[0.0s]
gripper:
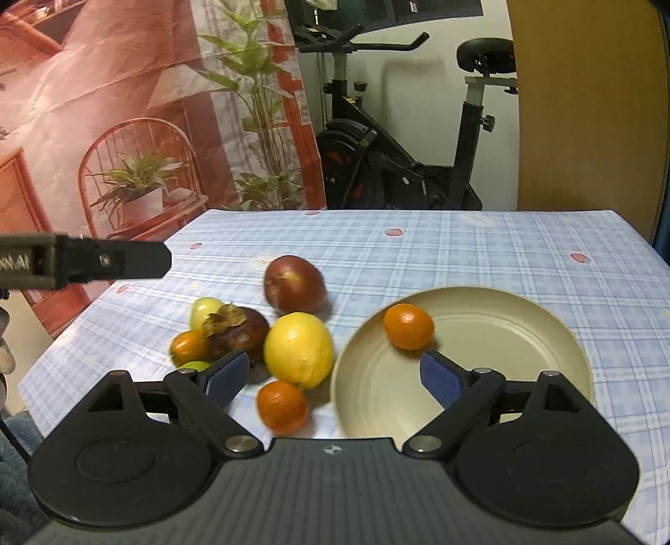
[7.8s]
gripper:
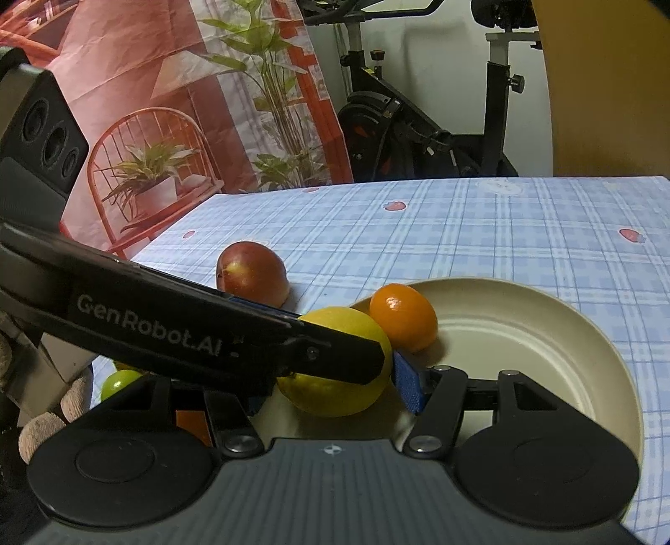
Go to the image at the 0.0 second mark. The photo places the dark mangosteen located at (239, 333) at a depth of 23.8cm.
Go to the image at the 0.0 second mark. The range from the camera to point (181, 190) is 88.1cm.
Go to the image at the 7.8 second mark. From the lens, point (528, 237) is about 23.5cm away.
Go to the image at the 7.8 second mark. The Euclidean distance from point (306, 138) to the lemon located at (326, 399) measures 106.7cm.
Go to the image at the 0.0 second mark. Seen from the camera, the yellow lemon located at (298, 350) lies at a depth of 21.5cm.
